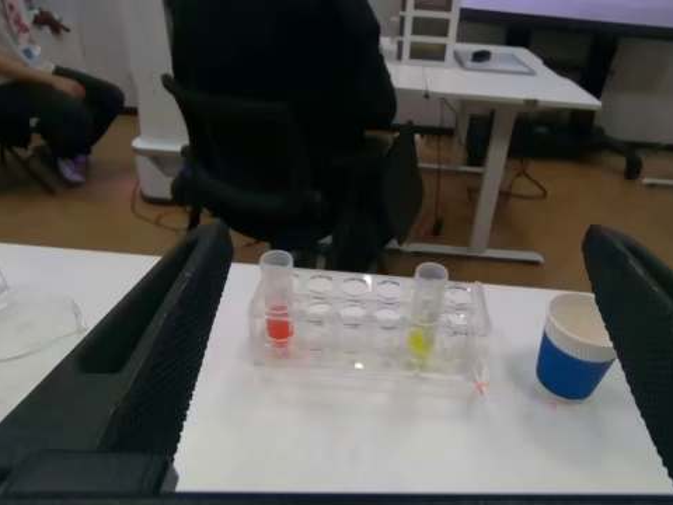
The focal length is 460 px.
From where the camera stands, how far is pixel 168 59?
6.473 feet

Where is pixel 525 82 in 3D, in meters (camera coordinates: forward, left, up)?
(1.692, -0.725, 0.654)

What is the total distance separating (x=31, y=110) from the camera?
218.5 centimetres

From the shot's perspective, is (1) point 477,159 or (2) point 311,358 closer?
(2) point 311,358

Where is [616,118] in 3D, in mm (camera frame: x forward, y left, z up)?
(3099, -2007, 962)

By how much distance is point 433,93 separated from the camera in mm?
1521

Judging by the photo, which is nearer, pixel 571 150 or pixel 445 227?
pixel 445 227

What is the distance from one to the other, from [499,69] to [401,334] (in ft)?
5.503

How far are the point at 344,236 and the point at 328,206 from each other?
0.096 m

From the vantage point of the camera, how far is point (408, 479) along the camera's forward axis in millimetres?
378

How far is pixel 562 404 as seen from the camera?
43.8 centimetres

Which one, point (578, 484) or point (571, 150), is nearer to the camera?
point (578, 484)

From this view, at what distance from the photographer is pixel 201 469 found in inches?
15.40

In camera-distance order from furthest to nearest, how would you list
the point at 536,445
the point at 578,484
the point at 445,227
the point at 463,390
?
the point at 445,227, the point at 463,390, the point at 536,445, the point at 578,484

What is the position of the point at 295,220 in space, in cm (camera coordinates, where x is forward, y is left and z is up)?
(126.1, 11.0, 8.6)

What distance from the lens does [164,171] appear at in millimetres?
2221

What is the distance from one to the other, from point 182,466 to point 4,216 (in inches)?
89.91

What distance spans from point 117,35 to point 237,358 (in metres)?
3.442

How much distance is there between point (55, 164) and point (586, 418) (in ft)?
8.839

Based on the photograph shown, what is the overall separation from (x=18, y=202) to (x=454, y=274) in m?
2.088

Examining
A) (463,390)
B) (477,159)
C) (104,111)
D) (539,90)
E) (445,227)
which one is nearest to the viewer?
(463,390)

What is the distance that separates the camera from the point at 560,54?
2793 millimetres

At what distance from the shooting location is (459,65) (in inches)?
75.13
